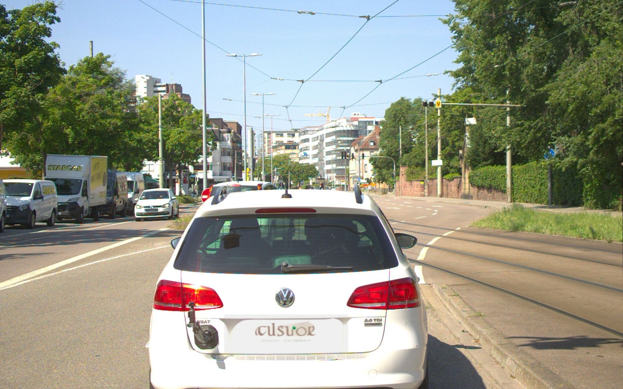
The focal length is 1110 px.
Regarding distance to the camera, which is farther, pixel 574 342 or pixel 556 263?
pixel 556 263

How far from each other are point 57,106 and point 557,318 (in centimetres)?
3841

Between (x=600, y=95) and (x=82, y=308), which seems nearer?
(x=82, y=308)

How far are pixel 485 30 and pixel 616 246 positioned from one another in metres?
27.9

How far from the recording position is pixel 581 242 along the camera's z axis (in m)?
26.7

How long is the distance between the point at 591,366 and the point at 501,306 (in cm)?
436

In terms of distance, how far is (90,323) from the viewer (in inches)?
482

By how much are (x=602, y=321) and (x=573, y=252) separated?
11.8m

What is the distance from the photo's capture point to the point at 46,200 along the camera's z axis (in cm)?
4330

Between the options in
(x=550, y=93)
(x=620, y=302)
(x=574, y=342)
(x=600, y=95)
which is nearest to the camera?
(x=574, y=342)

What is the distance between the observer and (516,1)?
50.9m

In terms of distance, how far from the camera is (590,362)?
8.64m

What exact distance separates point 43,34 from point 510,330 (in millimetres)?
40140

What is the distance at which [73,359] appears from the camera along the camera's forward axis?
381 inches

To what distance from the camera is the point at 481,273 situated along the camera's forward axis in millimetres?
17960

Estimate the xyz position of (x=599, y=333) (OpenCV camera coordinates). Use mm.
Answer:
(2770, 1356, 10603)

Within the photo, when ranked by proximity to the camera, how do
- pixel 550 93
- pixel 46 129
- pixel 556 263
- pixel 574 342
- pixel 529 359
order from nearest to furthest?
1. pixel 529 359
2. pixel 574 342
3. pixel 556 263
4. pixel 550 93
5. pixel 46 129

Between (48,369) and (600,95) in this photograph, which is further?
(600,95)

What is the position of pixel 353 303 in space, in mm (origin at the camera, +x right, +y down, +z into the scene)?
(240, 607, 6013)

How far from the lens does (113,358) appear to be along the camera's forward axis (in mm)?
9696

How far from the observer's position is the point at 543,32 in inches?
2039

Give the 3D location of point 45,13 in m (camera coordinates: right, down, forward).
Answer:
(-11.52, -7.68, 48.52)

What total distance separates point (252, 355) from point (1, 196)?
32470 millimetres
